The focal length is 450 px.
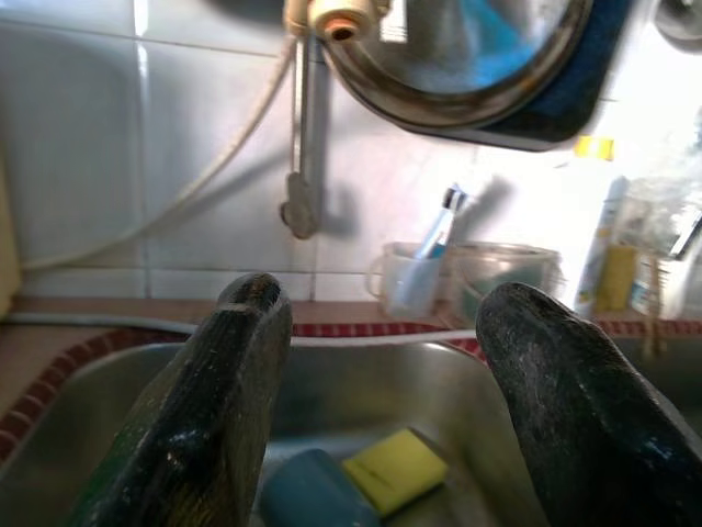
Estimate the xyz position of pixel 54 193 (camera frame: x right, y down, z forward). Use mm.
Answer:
(-306, -71, 446)

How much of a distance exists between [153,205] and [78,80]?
135 mm

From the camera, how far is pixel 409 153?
20.38 inches

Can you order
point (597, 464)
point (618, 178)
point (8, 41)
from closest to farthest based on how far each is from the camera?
point (597, 464)
point (8, 41)
point (618, 178)

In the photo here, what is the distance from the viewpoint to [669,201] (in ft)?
1.753

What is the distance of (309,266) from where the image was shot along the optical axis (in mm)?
533

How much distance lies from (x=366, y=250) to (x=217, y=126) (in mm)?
220

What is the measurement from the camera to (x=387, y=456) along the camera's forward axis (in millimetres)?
477

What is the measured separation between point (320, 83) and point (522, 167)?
272 mm

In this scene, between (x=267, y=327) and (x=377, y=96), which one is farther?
(x=377, y=96)

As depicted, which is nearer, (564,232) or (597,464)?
(597,464)

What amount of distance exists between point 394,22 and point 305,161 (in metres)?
0.207

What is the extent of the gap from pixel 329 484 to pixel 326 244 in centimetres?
26.0

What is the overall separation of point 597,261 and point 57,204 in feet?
1.953

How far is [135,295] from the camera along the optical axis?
49.5 centimetres

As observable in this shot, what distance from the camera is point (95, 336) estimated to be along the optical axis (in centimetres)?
41.6

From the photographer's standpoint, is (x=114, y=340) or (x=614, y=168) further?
(x=614, y=168)

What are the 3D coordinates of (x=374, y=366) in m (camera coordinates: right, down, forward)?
(0.022, 0.113, 0.485)

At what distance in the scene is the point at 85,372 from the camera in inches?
14.92

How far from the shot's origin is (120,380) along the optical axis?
40.5 cm

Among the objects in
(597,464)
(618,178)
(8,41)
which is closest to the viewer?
(597,464)

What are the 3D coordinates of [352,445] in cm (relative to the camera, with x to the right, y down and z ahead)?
(-0.3, 20.7, 50.1)

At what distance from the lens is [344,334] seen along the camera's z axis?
0.480 meters
